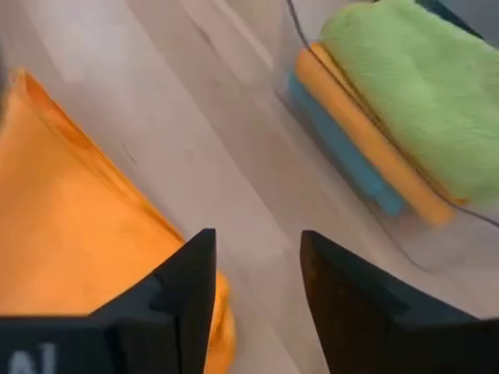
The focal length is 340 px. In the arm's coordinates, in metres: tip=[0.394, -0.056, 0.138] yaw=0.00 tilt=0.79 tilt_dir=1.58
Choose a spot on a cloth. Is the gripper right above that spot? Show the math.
Cloth: pixel (400, 175)
Spot straight below the gripper: (251, 299)
Offset right in the picture: about 0.102 m
Offset up in the picture: about 0.076 m
Picture right, in the arm's axes = (cos(yaw), sin(yaw)) = (cos(0.00), sin(0.00)) = (1.000, 0.000)
Picture up, in the arm's axes = (-sin(yaw), cos(yaw)) = (0.000, 1.000)
Move = offset right * picture right + offset up * picture up = 0.102 * (1.000, 0.000) + 0.076 * (0.000, 1.000) = (0.102, 0.076) m
Goal = tip + move = (0.394, -0.056) + (0.102, 0.076) = (0.496, 0.020) m
Length of the move = sqrt(0.102^2 + 0.076^2) = 0.127 m
Lined up (within 0.02 m)? 0.127 >= 0.02, so no
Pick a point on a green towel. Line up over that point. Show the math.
Green towel: pixel (472, 112)
Spot straight below the gripper: (251, 299)
Offset right in the picture: about 0.140 m
Offset up in the picture: about 0.103 m
Picture right, in the arm's axes = (cos(yaw), sin(yaw)) = (cos(0.00), sin(0.00)) = (1.000, 0.000)
Picture up, in the arm's axes = (-sin(yaw), cos(yaw)) = (0.000, 1.000)
Move = offset right * picture right + offset up * picture up = 0.140 * (1.000, 0.000) + 0.103 * (0.000, 1.000) = (0.140, 0.103) m
Goal = tip + move = (0.394, -0.056) + (0.140, 0.103) = (0.534, 0.047) m
Length of the move = sqrt(0.140^2 + 0.103^2) = 0.174 m
Lined up already (within 0.02 m)? 0.174 >= 0.02, so no
